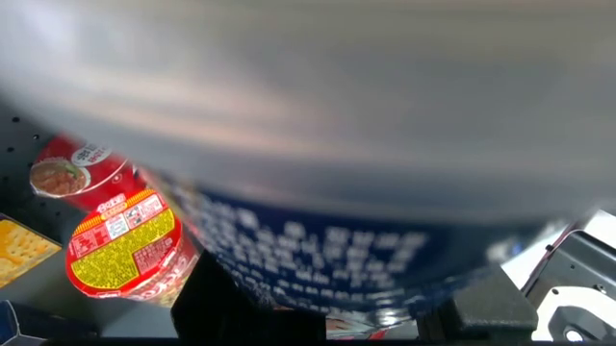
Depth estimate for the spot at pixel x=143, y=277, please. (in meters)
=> 0.238
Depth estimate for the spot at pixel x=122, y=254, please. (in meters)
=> 0.248
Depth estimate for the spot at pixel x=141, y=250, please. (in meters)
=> 0.250
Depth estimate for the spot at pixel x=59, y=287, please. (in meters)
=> 0.336
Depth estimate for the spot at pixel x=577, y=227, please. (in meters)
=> 0.420
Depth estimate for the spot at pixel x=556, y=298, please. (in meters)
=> 0.384
